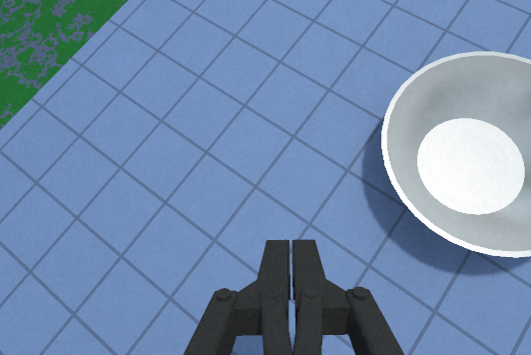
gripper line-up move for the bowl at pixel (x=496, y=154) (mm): right 141; up 7
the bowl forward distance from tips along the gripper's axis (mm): 106
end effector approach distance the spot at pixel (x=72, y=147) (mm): 139
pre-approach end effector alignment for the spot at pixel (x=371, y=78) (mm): right 63; up 51
